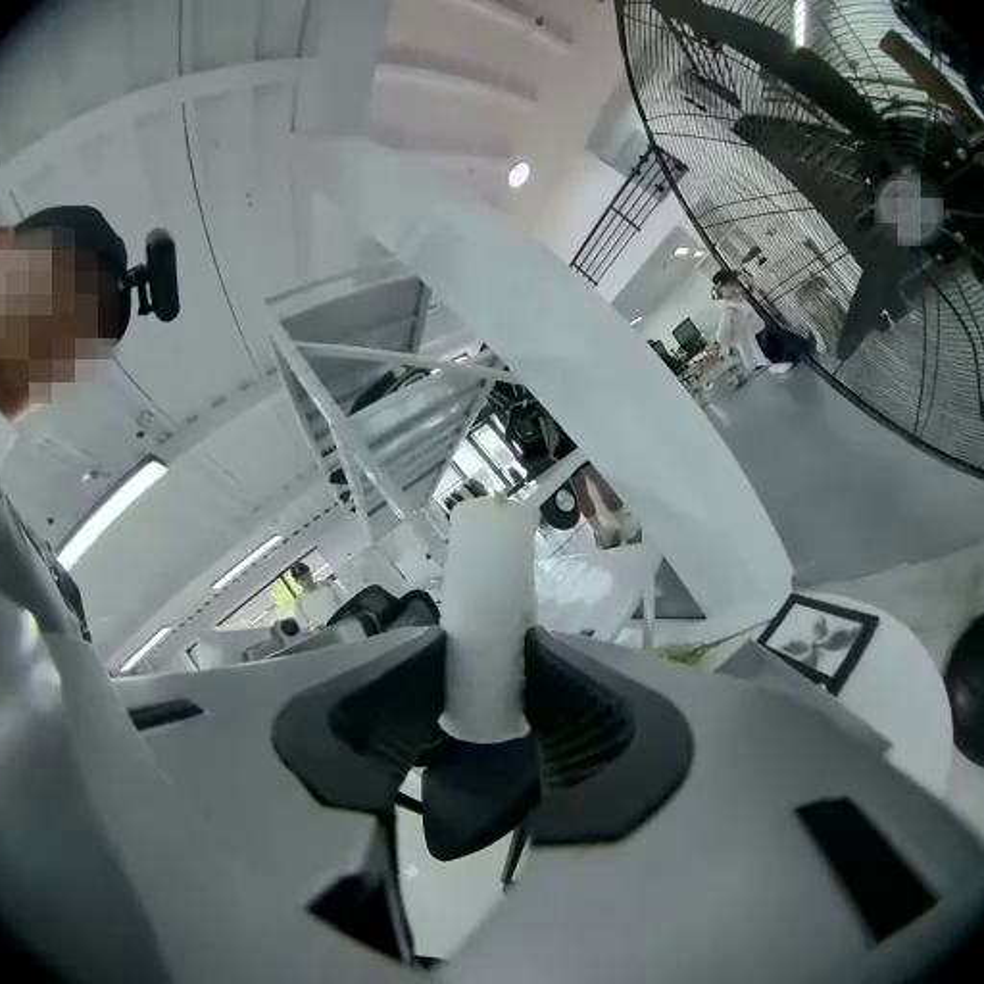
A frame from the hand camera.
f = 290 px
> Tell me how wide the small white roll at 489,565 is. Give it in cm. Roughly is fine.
3 cm
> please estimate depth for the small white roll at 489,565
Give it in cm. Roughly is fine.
11 cm
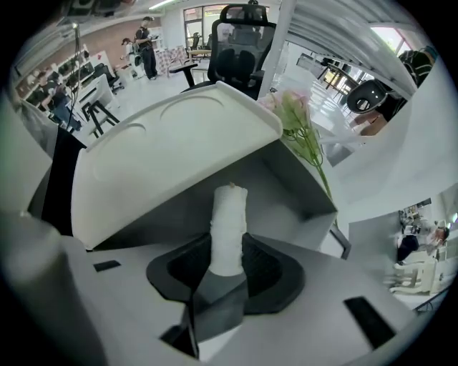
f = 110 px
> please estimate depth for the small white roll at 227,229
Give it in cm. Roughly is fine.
10 cm
